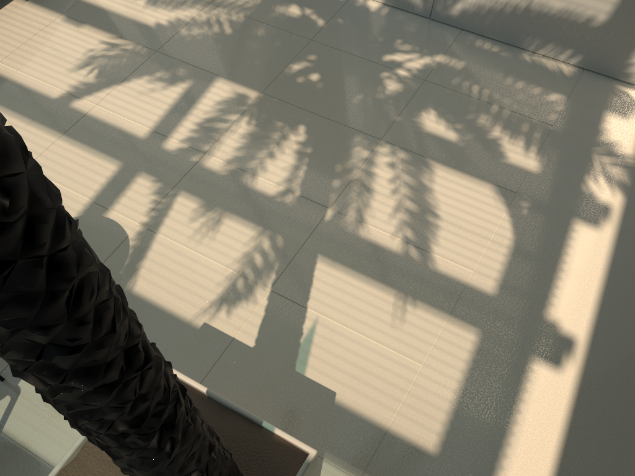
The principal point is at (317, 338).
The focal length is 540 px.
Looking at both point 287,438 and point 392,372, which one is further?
point 392,372

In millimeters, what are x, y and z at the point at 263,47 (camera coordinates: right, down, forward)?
(-484, -2627, 4875)

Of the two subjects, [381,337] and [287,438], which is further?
[381,337]

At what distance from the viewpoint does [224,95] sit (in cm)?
458

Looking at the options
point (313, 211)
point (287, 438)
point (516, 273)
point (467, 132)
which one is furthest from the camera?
point (467, 132)

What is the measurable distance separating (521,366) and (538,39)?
10.3 feet

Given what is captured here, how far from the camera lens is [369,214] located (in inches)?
156

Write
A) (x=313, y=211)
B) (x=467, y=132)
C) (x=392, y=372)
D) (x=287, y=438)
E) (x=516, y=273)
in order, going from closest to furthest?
(x=287, y=438)
(x=392, y=372)
(x=516, y=273)
(x=313, y=211)
(x=467, y=132)

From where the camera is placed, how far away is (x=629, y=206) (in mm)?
3959

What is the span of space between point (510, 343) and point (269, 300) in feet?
5.20

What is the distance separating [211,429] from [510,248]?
9.08 feet

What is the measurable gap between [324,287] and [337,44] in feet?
8.56

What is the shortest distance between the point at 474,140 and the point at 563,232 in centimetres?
106

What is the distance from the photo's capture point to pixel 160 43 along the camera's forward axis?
4.92 meters

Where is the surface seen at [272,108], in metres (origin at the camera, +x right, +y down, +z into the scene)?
(-0.37, -1.92, 4.50)

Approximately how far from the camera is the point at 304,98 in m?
4.55

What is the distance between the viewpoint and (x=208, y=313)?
358 centimetres

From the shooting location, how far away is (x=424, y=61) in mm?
4757

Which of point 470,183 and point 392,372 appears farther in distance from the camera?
point 470,183

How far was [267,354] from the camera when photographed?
135 inches

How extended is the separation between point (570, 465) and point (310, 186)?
2.60 m

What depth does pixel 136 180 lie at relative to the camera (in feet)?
13.6

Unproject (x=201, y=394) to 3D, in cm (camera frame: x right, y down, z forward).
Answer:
(-57, 28, 266)
